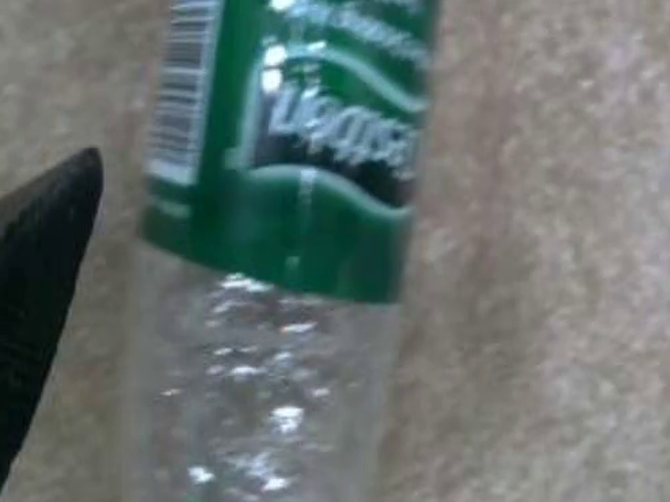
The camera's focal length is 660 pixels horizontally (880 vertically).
**Question:** please estimate depth for point 269,248
Tell me briefly.
**Answer:** 12.1 centimeters, roughly.

**Question:** So how far away from us is point 235,10 in this picture? Tell me briefly.
**Answer:** Looks like 11.7 centimeters.

**Question:** Need to know if the green label located at 293,132 is further from the camera than point 45,474. Return a boolean.
**Answer:** false

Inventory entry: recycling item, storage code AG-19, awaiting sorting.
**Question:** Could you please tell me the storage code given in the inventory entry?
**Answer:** AG-19

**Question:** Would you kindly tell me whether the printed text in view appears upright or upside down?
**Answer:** Upside down

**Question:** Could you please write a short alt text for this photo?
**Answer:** A clear plastic container with a green label rests on a speckled brown surface, with a dark pointed tip at the left edge.

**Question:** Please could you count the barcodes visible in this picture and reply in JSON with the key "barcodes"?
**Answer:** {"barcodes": 1}

